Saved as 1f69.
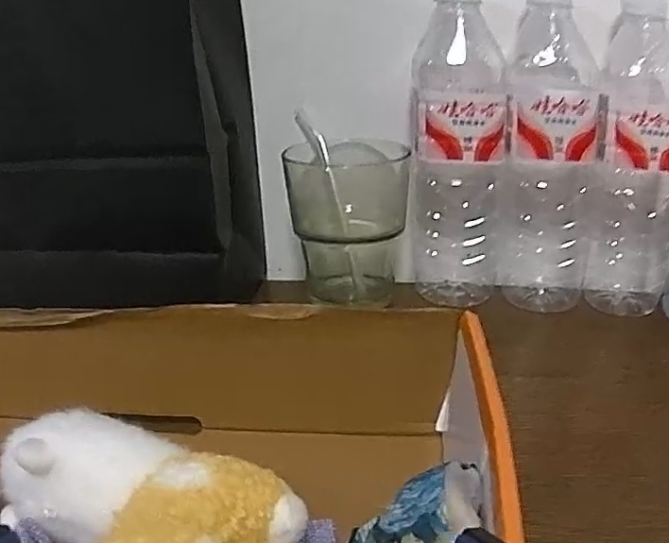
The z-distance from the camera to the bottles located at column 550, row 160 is 17.5in.
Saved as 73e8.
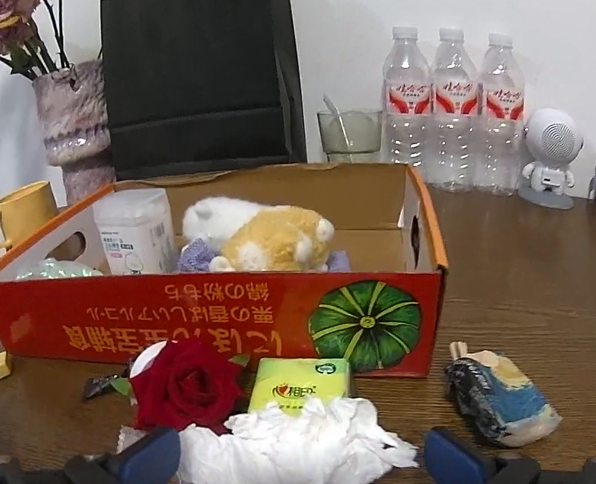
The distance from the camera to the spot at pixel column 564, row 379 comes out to 8.4in.
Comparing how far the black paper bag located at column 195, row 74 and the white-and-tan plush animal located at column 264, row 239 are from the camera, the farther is the black paper bag.
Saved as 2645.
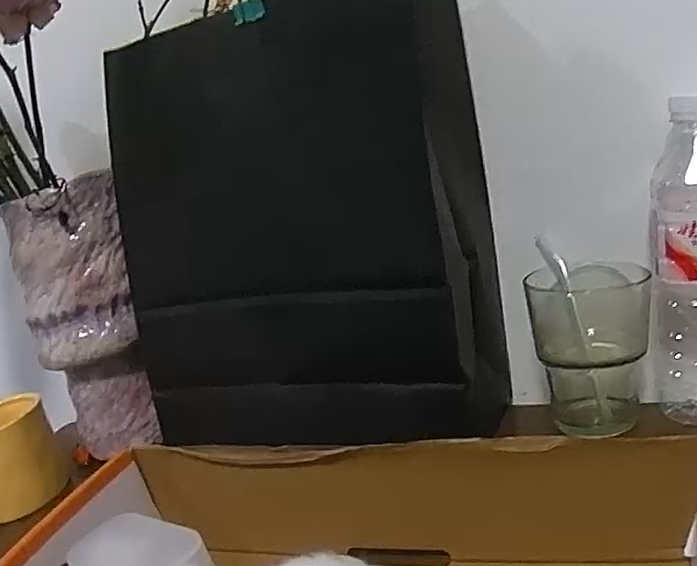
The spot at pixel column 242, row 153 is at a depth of 17.6in.
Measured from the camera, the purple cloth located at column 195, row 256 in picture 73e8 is 11.8in away.
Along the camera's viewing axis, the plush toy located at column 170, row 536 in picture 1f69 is 7.7in out.
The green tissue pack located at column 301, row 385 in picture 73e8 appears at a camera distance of 8.1in.
